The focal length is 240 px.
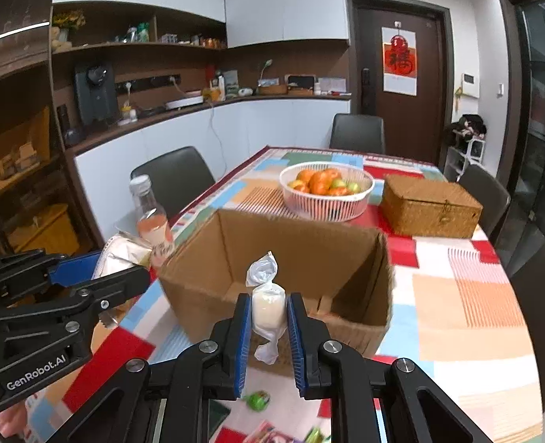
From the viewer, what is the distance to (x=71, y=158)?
70.5 cm

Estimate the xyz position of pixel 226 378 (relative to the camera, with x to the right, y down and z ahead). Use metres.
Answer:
(-0.014, 0.047, 0.061)

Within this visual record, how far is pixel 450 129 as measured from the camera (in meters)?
1.676

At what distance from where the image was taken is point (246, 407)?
0.234m

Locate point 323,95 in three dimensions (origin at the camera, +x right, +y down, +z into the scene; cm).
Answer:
(41.5, -103.9, 178.6)

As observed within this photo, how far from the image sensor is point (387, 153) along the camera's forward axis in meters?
2.251

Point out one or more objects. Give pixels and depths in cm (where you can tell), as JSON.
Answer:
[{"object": "clear twisted wrapper", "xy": [267, 306]}, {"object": "patchwork tablecloth", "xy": [475, 318]}, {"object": "green lollipop", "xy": [258, 399], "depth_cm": 22.6}]

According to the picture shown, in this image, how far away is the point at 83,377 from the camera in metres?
0.237

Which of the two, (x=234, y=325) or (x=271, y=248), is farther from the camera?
(x=271, y=248)

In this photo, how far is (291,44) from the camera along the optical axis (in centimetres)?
178.3

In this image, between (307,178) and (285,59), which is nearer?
(307,178)

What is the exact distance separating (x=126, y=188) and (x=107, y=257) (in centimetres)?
106.5

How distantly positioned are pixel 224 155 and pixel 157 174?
3.172 feet

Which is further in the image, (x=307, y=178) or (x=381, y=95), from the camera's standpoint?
(x=381, y=95)

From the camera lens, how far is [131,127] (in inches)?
38.23

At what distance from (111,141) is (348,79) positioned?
1.896 metres

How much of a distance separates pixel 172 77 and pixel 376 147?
5.385 ft

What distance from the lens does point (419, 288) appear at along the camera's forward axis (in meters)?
0.378
